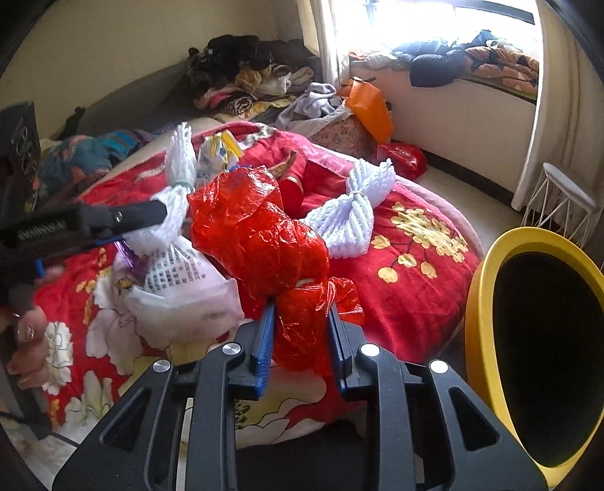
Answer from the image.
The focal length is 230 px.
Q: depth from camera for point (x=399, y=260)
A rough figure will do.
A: Roughly 0.19 meters.
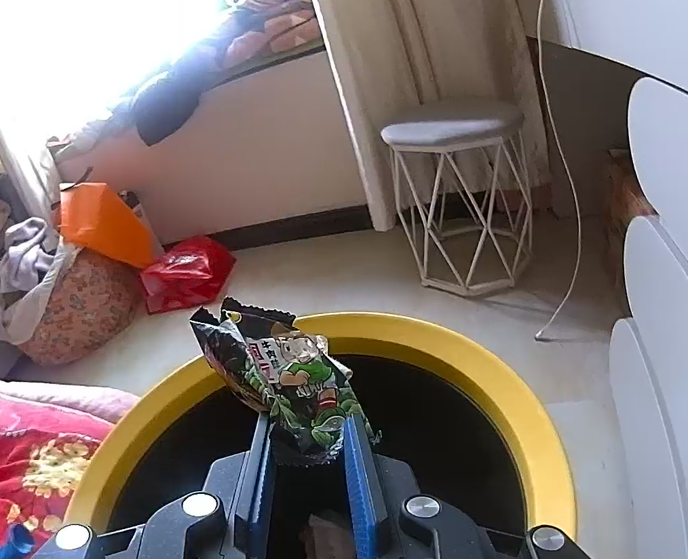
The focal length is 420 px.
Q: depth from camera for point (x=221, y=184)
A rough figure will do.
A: Roughly 1.48 meters.
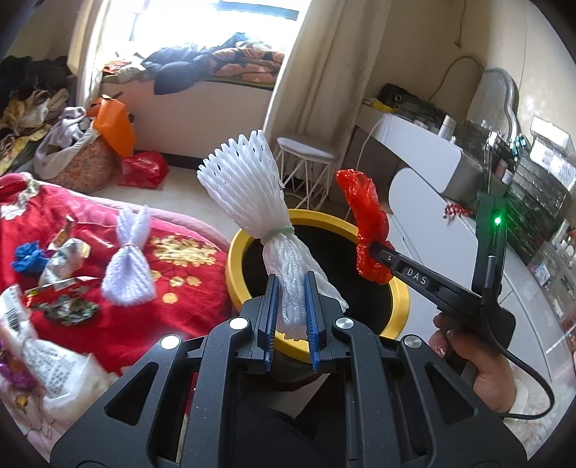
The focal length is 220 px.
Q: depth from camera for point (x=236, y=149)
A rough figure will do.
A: Roughly 0.14 meters.
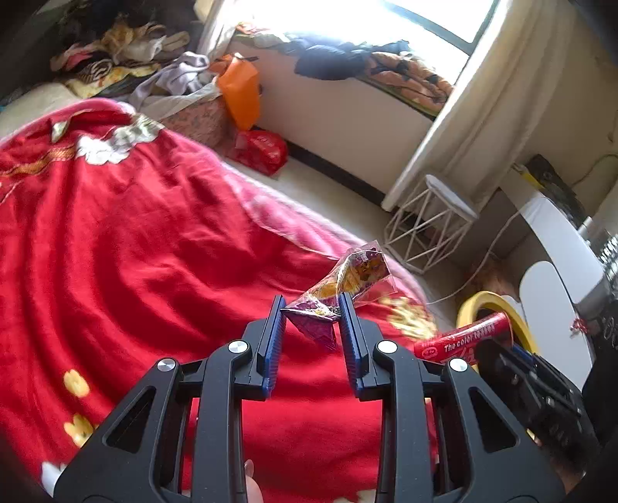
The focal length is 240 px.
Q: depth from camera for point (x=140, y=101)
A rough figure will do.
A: Roughly 0.80 meters.
